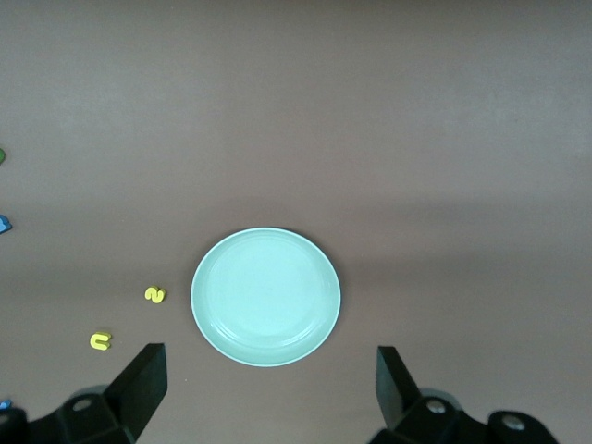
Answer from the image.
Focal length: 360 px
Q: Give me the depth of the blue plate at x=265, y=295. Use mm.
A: 497 mm from the camera.
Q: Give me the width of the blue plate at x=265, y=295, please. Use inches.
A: It measures about 7.8 in.
